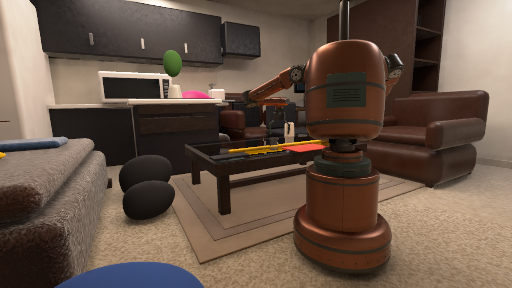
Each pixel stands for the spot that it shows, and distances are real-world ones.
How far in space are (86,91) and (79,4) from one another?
1.198 metres

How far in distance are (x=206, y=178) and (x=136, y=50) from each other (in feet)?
7.955

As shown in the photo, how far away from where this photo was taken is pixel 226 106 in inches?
164.45

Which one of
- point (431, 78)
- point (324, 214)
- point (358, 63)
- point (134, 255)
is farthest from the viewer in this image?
point (431, 78)

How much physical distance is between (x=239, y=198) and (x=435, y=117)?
2.620 m

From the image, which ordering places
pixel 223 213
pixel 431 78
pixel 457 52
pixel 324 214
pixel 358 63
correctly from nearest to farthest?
pixel 358 63, pixel 324 214, pixel 223 213, pixel 457 52, pixel 431 78

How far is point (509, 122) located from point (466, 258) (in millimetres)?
2707

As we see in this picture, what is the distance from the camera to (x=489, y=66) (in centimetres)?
294.6

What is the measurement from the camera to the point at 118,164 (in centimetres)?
351.7

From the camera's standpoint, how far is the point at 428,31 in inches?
123.74

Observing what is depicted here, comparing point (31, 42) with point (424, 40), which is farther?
point (424, 40)

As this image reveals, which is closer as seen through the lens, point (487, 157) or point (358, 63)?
point (358, 63)

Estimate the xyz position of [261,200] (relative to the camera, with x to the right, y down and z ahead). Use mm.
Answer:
(47, 481, 1974)

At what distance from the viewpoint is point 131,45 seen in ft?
11.601

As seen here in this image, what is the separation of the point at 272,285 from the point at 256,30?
4178 millimetres

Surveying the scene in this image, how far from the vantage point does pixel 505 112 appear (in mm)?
2861

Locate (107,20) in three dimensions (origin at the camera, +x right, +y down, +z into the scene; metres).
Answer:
(-2.149, -1.787, 3.356)

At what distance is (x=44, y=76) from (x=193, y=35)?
2162 millimetres

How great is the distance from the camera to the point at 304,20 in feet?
17.983

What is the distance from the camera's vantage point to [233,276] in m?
1.136

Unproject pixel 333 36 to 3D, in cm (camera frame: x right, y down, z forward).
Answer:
(137.0, -190.0, 409.9)

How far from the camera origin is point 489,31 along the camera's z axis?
2.916 metres
